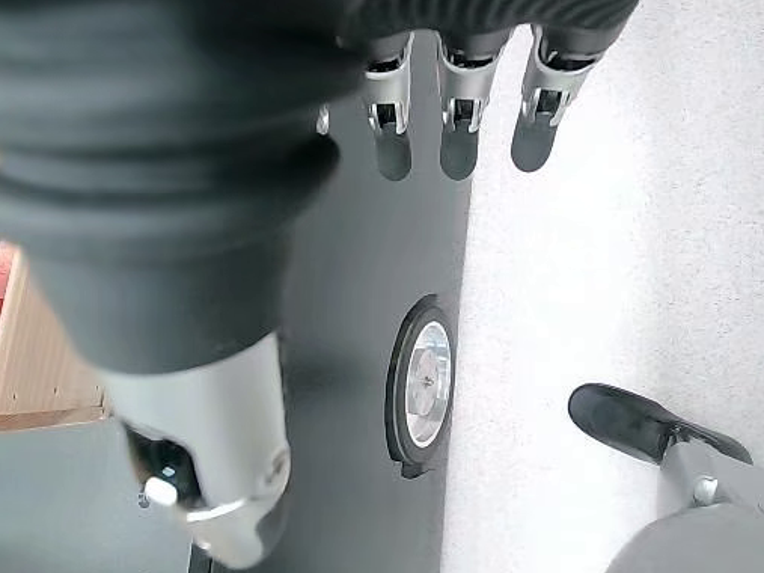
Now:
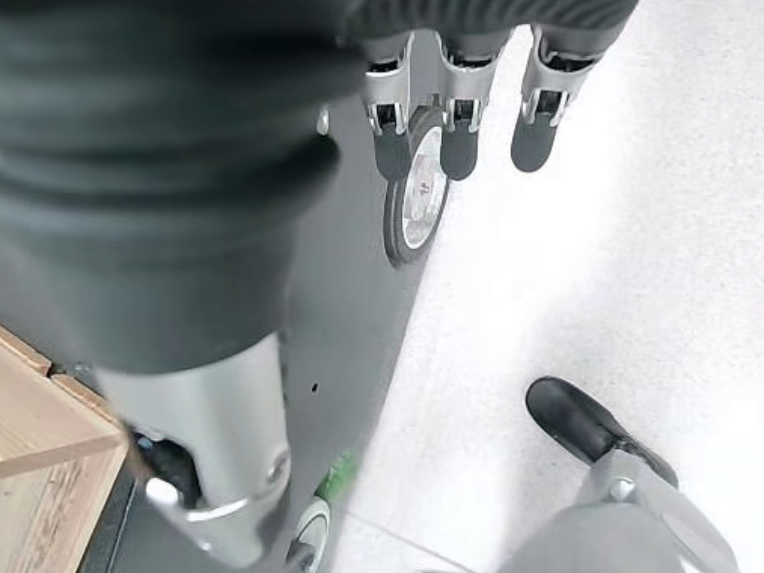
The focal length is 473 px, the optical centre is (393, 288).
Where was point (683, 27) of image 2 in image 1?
[648, 165]
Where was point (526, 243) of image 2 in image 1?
[543, 404]
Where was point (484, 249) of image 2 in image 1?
[502, 415]
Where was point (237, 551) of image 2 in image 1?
on the gripper
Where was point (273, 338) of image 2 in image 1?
on the gripper
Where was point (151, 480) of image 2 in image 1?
on the gripper
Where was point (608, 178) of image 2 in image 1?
[610, 327]
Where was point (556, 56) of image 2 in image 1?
on the gripper
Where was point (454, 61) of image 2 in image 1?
on the gripper
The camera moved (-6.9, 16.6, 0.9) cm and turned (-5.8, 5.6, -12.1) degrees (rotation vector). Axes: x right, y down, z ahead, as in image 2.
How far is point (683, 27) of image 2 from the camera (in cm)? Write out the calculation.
Match in image 1: (648, 165)
Lens distortion: small
Without the rotation = (648, 165) rotated by (5.8, -5.6, 12.1) degrees = (621, 171)
Shift in y = 171 - 27 = 144 px
Pixels from centre = 171 - 288 = -117 px
Depth = (focal length × move down - pixels from centre × move ahead) / shift = (473 × 16.6 - (-117) × 0.9) / 144 = (7851.8 - (-105.3)) / 144 = 7957.1 / 144 = 55.3 cm
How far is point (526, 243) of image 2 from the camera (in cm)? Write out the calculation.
Match in image 1: (543, 404)
Lens distortion: small
Without the rotation = (543, 404) rotated by (5.8, -5.6, 12.1) degrees = (470, 375)
Shift in y = 375 - 243 = 132 px
Pixels from centre = 375 - 288 = 87 px
Depth = (focal length × move down - pixels from centre × move ahead) / shift = (473 × 16.6 - 87 × 0.9) / 132 = (7851.8 - 78.3) / 132 = 7773.5 / 132 = 58.9 cm
